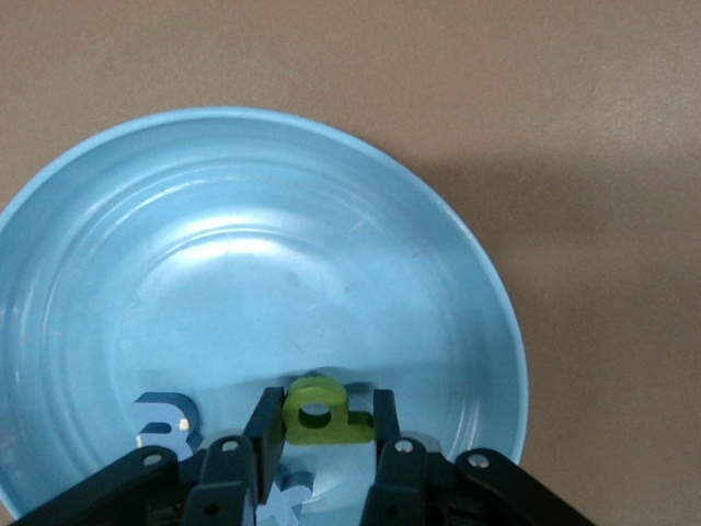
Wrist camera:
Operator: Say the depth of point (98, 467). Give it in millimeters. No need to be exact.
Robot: approx. 176 mm
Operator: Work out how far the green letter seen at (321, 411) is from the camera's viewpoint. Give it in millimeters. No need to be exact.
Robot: approx. 157 mm
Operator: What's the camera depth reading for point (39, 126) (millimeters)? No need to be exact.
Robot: approx. 160 mm
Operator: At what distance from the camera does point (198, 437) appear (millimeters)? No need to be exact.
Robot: approx. 172 mm
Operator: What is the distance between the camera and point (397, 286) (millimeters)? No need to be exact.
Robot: approx. 157 mm
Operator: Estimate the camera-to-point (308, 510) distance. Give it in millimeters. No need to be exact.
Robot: approx. 176 mm
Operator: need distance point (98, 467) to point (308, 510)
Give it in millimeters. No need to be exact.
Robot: approx. 90 mm
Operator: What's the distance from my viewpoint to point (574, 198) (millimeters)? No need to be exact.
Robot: approx. 153 mm
